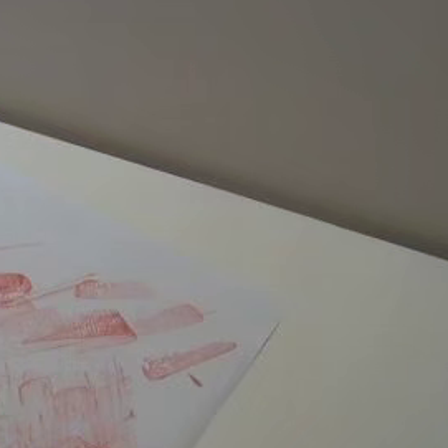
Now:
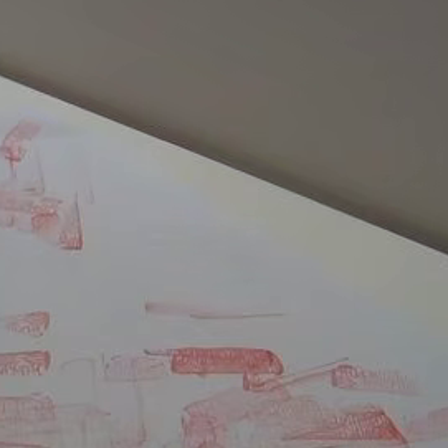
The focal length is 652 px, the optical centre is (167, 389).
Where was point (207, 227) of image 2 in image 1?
out of view
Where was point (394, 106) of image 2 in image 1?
[125, 53]
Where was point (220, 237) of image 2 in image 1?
out of view
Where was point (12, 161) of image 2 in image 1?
out of view
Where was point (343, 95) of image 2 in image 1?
[82, 46]
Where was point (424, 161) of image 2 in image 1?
[161, 100]
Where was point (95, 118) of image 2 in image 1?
out of view
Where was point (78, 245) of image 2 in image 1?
out of view
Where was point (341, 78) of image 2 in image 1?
[77, 31]
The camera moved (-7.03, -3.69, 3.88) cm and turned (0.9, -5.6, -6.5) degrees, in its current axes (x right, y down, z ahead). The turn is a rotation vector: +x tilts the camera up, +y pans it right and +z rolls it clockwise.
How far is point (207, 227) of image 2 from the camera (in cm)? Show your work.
Same point in image 1: out of view, so can't triangulate
Depth by eye ≈ 29.6 cm
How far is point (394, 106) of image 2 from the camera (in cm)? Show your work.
Same point in image 1: (125, 53)
Lens distortion: small
Corrected for the turn = (125, 53) rotated by (-0.9, 5.6, 6.5) degrees = (226, 66)
Parallax in x = 226 − 394 = -168 px
Pixels from centre = 226 − 167 = 59 px
Depth = (focal length × move right − pixels from centre × move ahead) ÷ parallax = (652 × (-7.03) − 59 × 3.88) ÷ (-168) = (-4583.56 − 228.92) ÷ (-168) = -4812.48 ÷ (-168) = 28.6 cm
